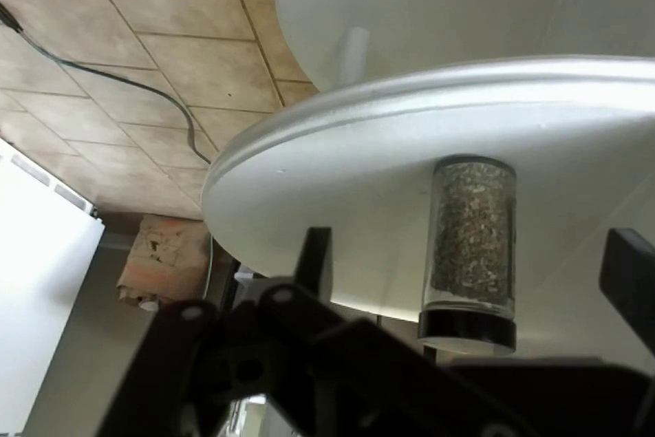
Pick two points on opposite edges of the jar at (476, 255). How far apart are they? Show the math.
True size ≈ 4.1 cm
Opposite edges: (427, 251), (513, 258)
Size in the image = √((513 − 427)² + (258 − 251)²) = 86 px
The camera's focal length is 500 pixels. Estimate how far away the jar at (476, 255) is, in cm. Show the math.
Depth = focal length × true size / size in the image = 500 × 4.1 / 86 = 23.8 cm
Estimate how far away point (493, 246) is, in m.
0.234
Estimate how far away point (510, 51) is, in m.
0.544
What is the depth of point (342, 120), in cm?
23.9
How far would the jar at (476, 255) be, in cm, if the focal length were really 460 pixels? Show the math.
Depth = focal length × true size / size in the image = 460 × 4.1 / 86 = 21.9 cm
